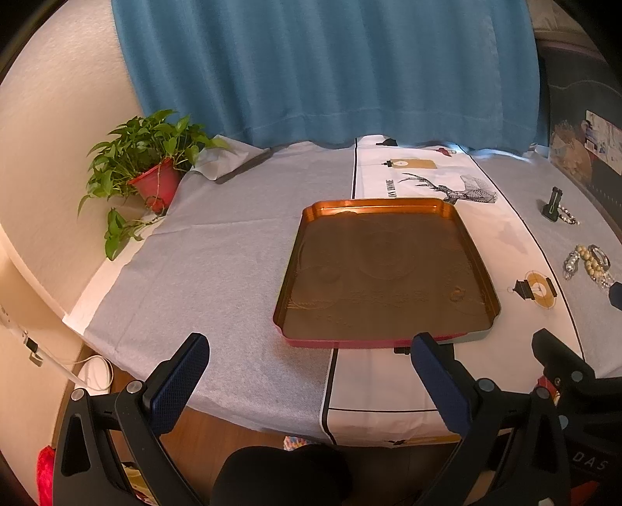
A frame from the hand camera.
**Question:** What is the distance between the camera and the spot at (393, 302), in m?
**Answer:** 0.257 m from the camera.

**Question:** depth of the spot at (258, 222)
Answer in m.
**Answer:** About 0.437 m.

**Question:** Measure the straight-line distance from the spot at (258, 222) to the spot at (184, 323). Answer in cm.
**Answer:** Roughly 22.9 cm.

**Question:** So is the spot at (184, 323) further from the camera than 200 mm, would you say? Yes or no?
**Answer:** Yes.

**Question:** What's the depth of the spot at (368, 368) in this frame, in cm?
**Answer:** The camera is 21.0 cm from the spot at (368, 368).

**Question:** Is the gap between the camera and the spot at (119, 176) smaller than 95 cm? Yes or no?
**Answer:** Yes.

